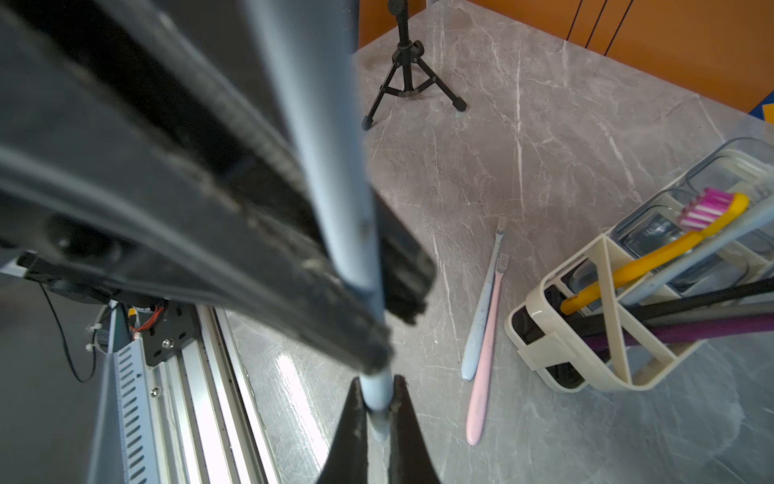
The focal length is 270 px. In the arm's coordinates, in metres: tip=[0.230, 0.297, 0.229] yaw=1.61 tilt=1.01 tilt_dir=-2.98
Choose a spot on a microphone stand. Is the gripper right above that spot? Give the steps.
Microphone stand: pixel (408, 49)
Spot straight below the gripper: (417, 403)
Gap right in the picture: about 0.019 m (measured parallel to the ground, though from here the point appears left of the landing spot)
Gap up in the picture: about 0.429 m
Picture right, in the arm's axes = (cos(yaw), sin(yaw)) = (cos(1.61), sin(1.61)) = (-0.039, 0.999)
Picture up, in the arm's axes = (-sin(yaw), cos(yaw)) = (-0.999, -0.039)
Move = gap right * picture right + gap up * picture up = 0.019 * (-0.039, 0.999) + 0.429 * (-0.999, -0.039) = (-0.429, 0.002) m
New position = tip + move = (0.230, 0.297) + (-0.429, 0.002) = (-0.199, 0.299) m
Distance to move = sqrt((-0.429)^2 + 0.002^2) = 0.429 m
Lined up (within 0.02 m)? 0.429 >= 0.02, so no
